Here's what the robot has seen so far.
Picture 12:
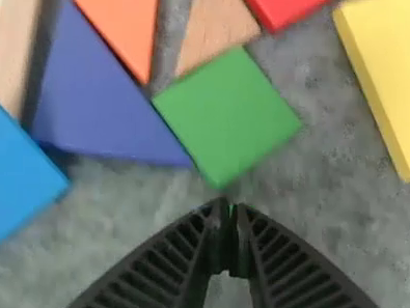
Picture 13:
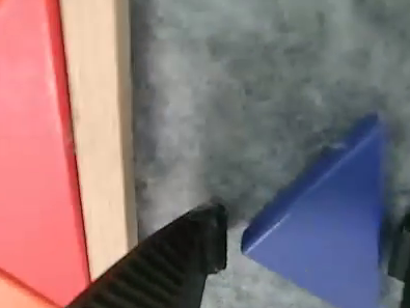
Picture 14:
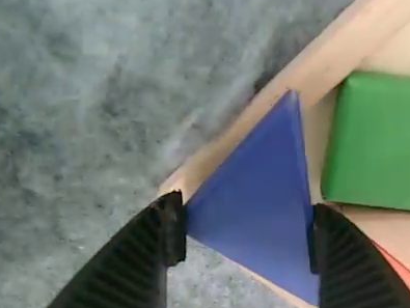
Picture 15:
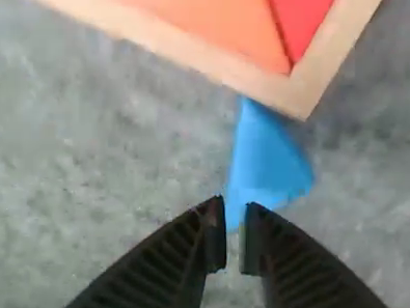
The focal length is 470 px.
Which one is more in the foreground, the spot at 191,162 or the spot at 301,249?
spot at 301,249
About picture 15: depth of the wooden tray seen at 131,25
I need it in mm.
114
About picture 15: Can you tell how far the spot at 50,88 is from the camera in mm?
137
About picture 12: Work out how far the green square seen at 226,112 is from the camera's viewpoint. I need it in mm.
148
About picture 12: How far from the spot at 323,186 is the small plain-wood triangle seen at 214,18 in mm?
67
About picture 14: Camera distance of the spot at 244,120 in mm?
121
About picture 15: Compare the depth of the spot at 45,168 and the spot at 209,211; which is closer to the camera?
spot at 209,211
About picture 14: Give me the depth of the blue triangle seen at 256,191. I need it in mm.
114
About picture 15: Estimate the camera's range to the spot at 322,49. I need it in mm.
112
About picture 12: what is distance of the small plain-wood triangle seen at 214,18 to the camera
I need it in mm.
153
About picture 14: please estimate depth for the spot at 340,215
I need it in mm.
113
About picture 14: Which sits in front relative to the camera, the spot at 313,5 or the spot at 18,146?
spot at 313,5
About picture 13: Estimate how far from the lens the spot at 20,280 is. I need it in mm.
126
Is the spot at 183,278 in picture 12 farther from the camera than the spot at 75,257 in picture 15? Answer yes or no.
No
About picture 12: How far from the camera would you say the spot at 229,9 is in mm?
154
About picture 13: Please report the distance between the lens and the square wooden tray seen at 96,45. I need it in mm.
88
